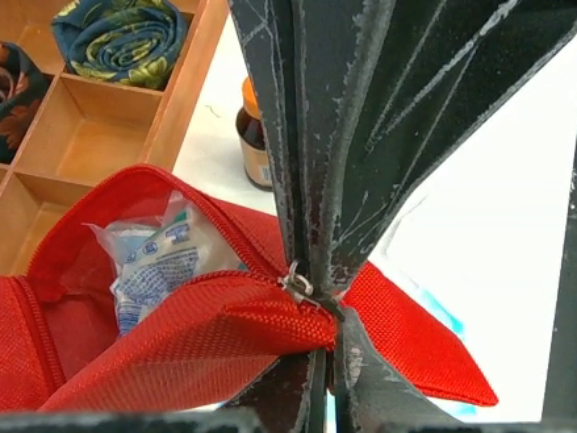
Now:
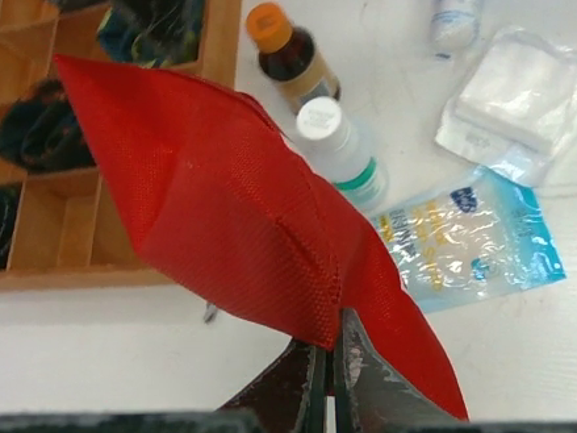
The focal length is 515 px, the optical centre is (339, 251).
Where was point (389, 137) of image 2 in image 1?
hidden
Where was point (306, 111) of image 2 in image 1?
hidden
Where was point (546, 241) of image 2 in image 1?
hidden
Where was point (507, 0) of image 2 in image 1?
[468, 143]
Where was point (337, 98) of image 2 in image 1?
hidden
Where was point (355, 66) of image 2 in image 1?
hidden
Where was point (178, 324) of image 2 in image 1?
hidden
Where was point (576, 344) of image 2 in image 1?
out of view
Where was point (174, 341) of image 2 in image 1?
hidden
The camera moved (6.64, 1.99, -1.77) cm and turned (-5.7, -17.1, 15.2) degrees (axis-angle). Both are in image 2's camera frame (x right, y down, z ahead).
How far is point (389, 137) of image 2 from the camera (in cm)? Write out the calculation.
Match in image 1: hidden, so can't triangulate
Depth ≈ 39.6 cm
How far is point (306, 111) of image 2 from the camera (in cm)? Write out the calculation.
Match in image 1: hidden, so can't triangulate
Depth ≈ 30.7 cm
